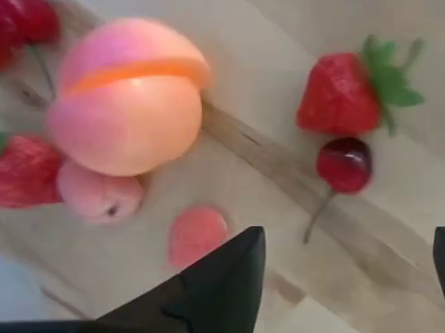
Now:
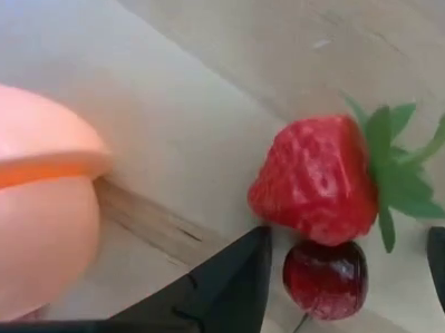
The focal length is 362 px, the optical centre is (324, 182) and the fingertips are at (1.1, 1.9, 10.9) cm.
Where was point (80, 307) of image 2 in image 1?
[177, 191]
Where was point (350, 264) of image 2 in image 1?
[361, 154]
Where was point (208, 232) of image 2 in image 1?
[264, 138]
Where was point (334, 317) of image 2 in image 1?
[349, 194]
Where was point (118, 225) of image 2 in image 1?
[204, 131]
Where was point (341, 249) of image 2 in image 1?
[354, 143]
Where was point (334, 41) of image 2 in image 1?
[359, 9]
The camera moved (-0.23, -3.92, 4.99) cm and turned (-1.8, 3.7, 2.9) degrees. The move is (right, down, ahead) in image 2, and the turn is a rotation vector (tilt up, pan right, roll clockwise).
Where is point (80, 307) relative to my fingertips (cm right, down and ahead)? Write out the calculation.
Same point in image 1: (177, 191)
Lens distortion: small
Without the rotation = (177, 191) rotated by (1.8, -3.7, -2.9) degrees = (149, 188)
Parallax in y = 188 - 307 = -119 px
Pixels from centre = 188 - 182 = 6 px
Depth = (focal length * move down - pixels from centre * move ahead) / parallax = (362 * (-3.92) - 6 * 4.99) / (-119) = (-1419.04 - 29.94) / (-119) = -1448.98 / (-119) = 12.2 cm
Right of the camera = (x - centre x) * depth / focal length = (80 - 324) * 12.2 / 362 = -8.2 cm
Down from the camera = (y - centre y) * depth / focal length = (307 - 182) * 12.2 / 362 = 4.2 cm
From the fingertips = (right, down, depth) - fingertips = (-8.2, 4.2, 12.2) - (1.1, 1.9, 10.9) = (-9.3, 2.3, 1.3) cm
Between the fingers? no
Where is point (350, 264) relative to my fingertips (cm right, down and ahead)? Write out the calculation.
Same point in image 1: (361, 154)
Lens distortion: small
Without the rotation = (361, 154) rotated by (1.8, -3.7, -2.9) degrees = (336, 141)
Parallax in y = 141 - 264 = -123 px
Pixels from centre = 141 - 182 = -41 px
Depth = (focal length * move down - pixels from centre * move ahead) / parallax = (362 * (-3.92) - (-41) * 4.99) / (-123) = (-1419.04 - (-204.59)) / (-123) = -1214.45 / (-123) = 9.9 cm
Right of the camera = (x - centre x) * depth / focal length = (350 - 324) * 9.9 / 362 = 0.7 cm
Down from the camera = (y - centre y) * depth / focal length = (264 - 182) * 9.9 / 362 = 2.2 cm
From the fingertips = (right, down, depth) - fingertips = (0.7, 2.2, 9.9) - (1.1, 1.9, 10.9) = (-0.4, 0.3, -1.0) cm
Between the fingers? yes
